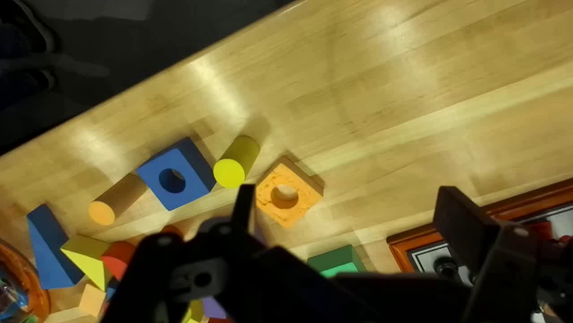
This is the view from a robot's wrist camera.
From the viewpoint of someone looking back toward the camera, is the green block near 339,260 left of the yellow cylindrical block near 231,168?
yes
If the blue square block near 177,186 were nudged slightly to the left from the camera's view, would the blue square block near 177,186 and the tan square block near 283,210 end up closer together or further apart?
further apart
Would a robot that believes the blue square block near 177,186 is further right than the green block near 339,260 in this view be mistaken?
yes
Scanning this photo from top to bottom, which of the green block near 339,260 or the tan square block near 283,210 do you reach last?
the green block
